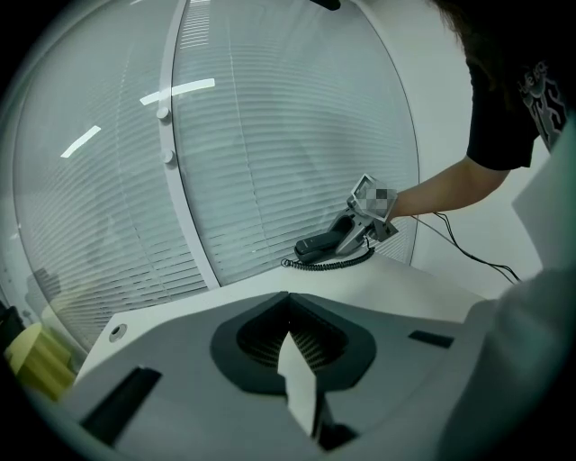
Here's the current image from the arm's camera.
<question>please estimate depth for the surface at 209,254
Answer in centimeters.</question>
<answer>It's 30.3 cm away.</answer>
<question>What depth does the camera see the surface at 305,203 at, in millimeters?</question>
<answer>It's 381 mm away.</answer>
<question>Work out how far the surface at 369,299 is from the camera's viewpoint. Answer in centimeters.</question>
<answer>Around 22.3 cm.</answer>
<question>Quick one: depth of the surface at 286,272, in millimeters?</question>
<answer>Somewhere near 345 mm.</answer>
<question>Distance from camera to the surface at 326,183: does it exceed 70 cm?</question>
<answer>no</answer>
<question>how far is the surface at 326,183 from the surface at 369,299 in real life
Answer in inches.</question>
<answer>Somewhere around 12.8 in.</answer>
